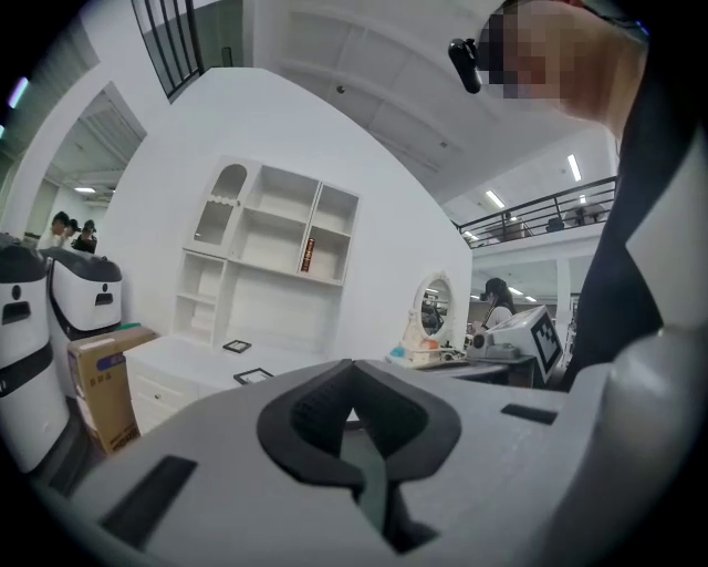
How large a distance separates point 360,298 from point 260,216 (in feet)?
3.025

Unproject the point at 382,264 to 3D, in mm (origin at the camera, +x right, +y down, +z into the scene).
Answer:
(244, -137, 1408)

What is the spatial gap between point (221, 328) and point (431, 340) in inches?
67.12

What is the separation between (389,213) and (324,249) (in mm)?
722

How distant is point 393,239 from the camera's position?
4.836ft

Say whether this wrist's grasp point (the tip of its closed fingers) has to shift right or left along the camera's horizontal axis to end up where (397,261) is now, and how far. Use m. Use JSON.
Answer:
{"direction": "right", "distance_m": 0.392}

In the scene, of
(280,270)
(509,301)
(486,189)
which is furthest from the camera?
(486,189)

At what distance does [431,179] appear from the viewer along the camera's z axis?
4.914m

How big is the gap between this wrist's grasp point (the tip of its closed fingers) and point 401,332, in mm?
1500

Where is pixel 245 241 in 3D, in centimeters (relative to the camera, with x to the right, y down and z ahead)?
(-75.6, -26.6, 103.2)

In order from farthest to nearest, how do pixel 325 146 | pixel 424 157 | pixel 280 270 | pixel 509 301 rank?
pixel 424 157 → pixel 325 146 → pixel 509 301 → pixel 280 270

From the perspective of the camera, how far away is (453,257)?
6.036ft

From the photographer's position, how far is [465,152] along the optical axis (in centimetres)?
374.4

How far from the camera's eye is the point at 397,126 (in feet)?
11.708

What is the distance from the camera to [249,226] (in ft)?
3.401

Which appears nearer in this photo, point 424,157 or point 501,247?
point 501,247

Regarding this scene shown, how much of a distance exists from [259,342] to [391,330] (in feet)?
3.486

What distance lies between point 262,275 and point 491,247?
4722mm

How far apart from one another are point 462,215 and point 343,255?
5698 millimetres

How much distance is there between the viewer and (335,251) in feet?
4.221

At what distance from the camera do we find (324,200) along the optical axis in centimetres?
119.1

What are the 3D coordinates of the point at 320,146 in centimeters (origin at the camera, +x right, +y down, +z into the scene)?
(-30.0, -120.5, 125.8)

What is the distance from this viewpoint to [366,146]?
1471 millimetres

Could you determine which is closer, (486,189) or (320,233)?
(320,233)

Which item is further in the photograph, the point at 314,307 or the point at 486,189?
the point at 486,189

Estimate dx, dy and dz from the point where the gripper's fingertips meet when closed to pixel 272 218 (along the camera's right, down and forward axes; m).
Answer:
(-0.528, -0.449, 0.868)

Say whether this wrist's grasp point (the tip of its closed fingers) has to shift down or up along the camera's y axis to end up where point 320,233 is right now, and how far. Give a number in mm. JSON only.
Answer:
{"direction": "up", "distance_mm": 368}
